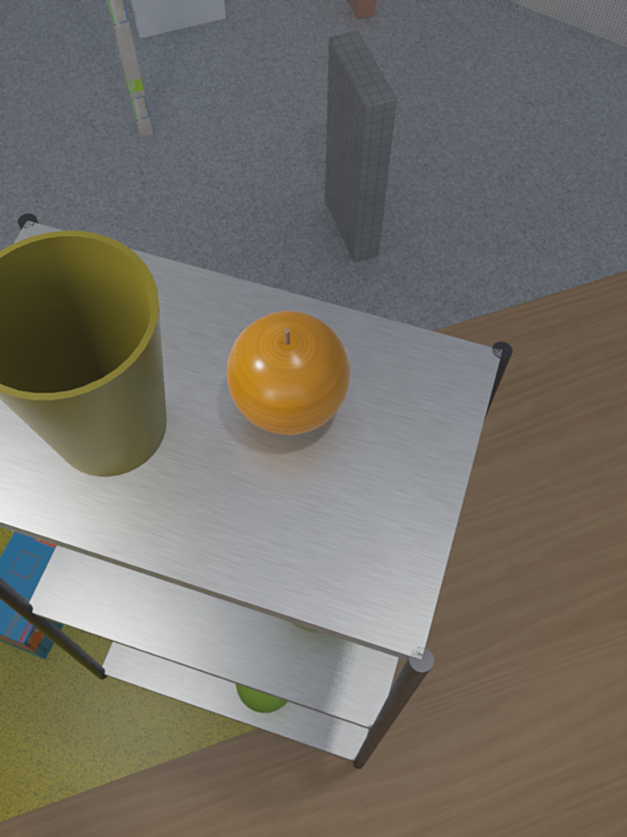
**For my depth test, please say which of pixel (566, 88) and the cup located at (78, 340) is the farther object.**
Pixel (566, 88)

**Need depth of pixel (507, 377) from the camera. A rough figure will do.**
108 cm

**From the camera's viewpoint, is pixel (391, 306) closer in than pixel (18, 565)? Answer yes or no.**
No

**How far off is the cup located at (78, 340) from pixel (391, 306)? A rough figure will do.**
187 cm

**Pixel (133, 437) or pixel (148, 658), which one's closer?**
Pixel (133, 437)

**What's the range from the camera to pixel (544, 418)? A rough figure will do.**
105 cm

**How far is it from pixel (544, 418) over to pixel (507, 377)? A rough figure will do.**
7 cm

